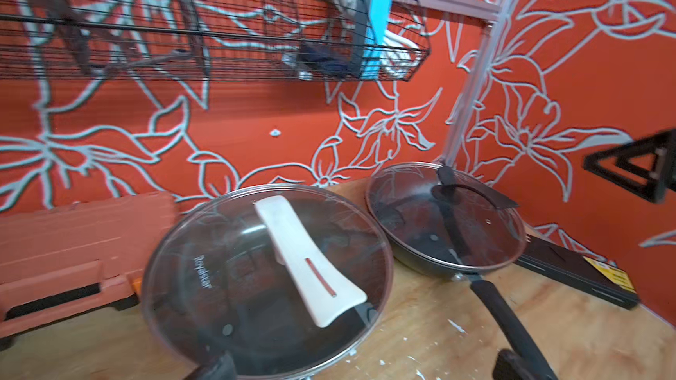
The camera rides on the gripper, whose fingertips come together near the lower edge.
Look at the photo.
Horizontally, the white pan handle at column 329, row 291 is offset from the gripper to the left.
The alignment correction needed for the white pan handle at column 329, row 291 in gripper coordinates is 1 inch left and 4 inches down.
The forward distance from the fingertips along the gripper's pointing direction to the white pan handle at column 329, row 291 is 5 inches.
